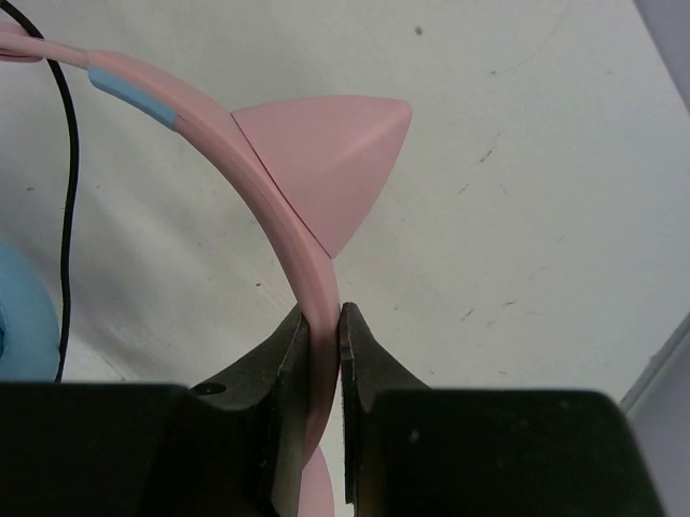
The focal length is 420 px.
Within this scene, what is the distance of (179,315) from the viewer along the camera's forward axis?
0.913ft

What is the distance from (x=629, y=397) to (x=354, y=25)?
1.499 ft

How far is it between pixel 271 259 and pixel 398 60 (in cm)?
18.4

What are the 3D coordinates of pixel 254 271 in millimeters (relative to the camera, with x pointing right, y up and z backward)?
(-63, -5, -294)

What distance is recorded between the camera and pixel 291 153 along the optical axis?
0.112m

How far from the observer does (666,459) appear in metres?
0.402

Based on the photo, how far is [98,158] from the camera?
10.24 inches

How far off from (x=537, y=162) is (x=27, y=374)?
15.37 inches

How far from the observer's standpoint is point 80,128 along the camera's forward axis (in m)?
0.256

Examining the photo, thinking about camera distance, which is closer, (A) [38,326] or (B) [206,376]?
(A) [38,326]

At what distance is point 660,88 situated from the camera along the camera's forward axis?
1.412 feet

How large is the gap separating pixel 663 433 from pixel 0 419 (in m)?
0.544

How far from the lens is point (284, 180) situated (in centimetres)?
11.0

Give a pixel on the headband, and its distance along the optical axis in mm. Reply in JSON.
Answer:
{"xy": [264, 178], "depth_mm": 109}

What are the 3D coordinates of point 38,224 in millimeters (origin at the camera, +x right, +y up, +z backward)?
(-184, 24, -250)

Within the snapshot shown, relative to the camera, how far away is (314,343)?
0.123 meters

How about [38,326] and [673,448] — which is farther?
[673,448]

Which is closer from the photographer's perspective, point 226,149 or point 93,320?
point 226,149
